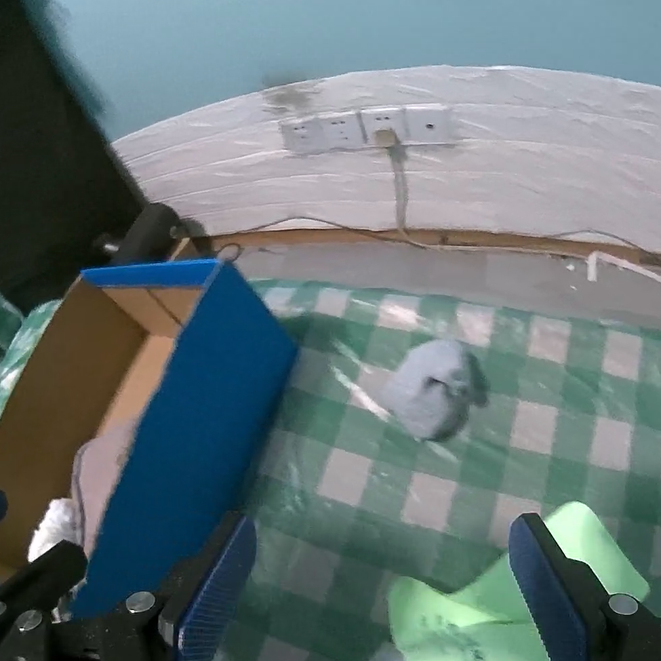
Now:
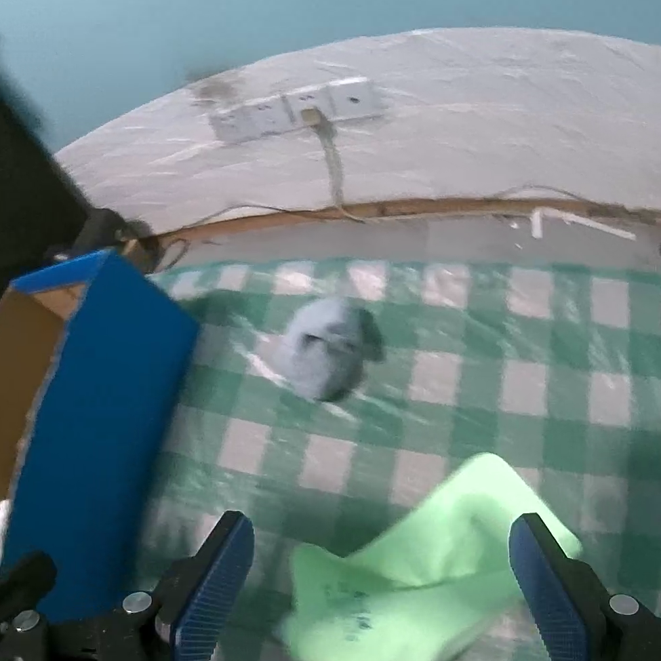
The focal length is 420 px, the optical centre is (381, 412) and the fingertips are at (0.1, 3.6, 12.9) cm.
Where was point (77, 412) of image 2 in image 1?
[179, 427]
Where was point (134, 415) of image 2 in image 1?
[232, 434]
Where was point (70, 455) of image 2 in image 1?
[167, 471]
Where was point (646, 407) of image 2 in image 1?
out of view
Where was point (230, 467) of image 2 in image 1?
[329, 496]
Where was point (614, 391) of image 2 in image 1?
out of view
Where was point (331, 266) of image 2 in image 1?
[436, 305]
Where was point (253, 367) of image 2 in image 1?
[356, 398]
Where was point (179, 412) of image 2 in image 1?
[276, 435]
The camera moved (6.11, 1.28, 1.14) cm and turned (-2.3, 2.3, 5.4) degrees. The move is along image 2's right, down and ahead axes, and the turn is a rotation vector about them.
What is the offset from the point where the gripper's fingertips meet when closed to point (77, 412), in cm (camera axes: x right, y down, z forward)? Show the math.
Same point in image 1: (179, 427)
Lens distortion: too large to triangulate
Depth by eye ≈ 20.8 cm
Right of the camera ≈ -18.7 cm
Down from the camera ≈ 0.0 cm
From the fingertips = (right, down, depth) - fingertips = (-18.7, 0.0, 20.8) - (0.1, 3.6, 12.9) = (-18.8, -3.6, 7.9) cm
Between the fingers? no
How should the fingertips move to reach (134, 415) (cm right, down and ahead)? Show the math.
Same point in image 1: (232, 434)
Lens distortion: too large to triangulate
Depth by eye ≈ 25.5 cm
Right of the camera ≈ -17.2 cm
Down from the camera ≈ 0.2 cm
From the fingertips = (right, down, depth) - fingertips = (-17.2, 0.2, 25.5) - (0.1, 3.6, 12.9) = (-17.3, -3.4, 12.6) cm
Between the fingers? no
